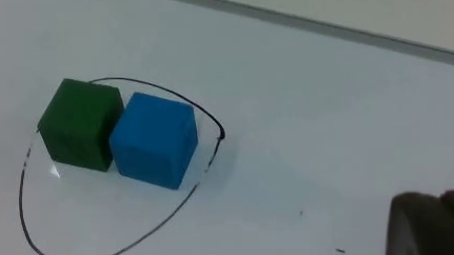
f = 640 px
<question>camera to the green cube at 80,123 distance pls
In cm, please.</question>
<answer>48.2 cm</answer>
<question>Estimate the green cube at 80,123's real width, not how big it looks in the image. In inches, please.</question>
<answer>2.1 in</answer>
